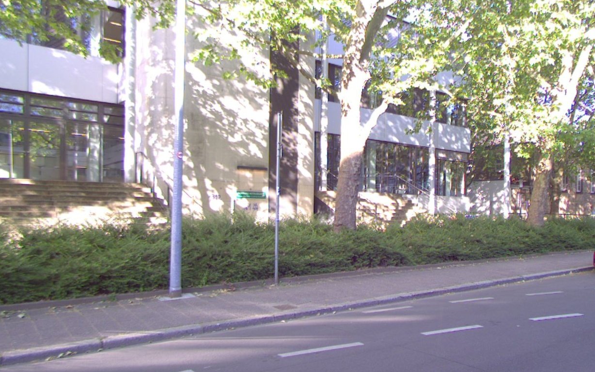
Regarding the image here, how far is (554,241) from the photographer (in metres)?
15.7

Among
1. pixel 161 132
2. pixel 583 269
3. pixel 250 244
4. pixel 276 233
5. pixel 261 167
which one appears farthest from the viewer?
pixel 261 167

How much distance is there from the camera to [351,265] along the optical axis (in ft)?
34.8

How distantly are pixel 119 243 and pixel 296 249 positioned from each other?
3433 millimetres

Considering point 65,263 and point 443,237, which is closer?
point 65,263

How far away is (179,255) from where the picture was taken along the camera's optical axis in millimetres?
8736

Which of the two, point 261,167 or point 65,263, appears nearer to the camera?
point 65,263

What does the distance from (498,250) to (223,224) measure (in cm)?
843

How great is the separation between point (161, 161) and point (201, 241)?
8.38m

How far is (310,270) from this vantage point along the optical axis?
1004 centimetres

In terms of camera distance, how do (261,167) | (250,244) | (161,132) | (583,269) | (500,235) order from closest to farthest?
(250,244) → (583,269) → (500,235) → (161,132) → (261,167)

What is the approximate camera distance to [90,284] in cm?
775

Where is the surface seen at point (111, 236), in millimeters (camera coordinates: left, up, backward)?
(3229, -865, -8777)

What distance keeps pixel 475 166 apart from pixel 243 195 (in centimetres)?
3099

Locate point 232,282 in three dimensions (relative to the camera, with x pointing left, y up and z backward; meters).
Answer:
(1.16, -1.67, -8.83)

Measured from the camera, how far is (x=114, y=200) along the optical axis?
49.6 feet

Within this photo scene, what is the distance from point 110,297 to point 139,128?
1111 cm

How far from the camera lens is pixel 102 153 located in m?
21.1

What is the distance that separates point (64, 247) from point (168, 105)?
32.0ft

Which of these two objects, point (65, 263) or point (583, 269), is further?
point (583, 269)

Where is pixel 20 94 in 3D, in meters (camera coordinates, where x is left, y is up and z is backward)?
(10.25, 3.24, -19.24)

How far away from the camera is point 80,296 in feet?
24.9

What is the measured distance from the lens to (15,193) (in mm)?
14041
